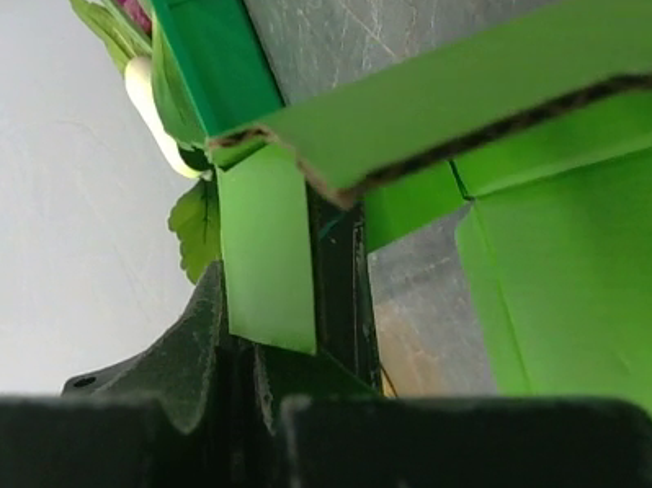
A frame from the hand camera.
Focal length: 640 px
From the camera, how far is pixel (178, 327)? Report lengths in m. Reply in plain English.
It's about 0.104 m away.
How far away does pixel (188, 133) sit from the point where this was shot? Report lengths in m. Reply in plain English.
Pixel (188, 133) sits about 0.472 m away.
Can you tell how far pixel (442, 363) is from the camera? Report lengths in m. Reply in plain English.
Around 0.354 m.
How far is it from pixel (298, 341) over to pixel (442, 363)? Report lengths in m. Reply in plain English.
Around 0.268 m.
Relative to pixel (213, 306), how far back does pixel (31, 198) sit? Report lengths in m. Reply in plain English.
Just about 0.605 m.
what depth is pixel (298, 341) at
Report lengths in m. Reply in plain English.
Around 0.099 m.
Determine whether pixel (95, 281) is located at a distance greater than 0.3 m from the camera. True or false?
true
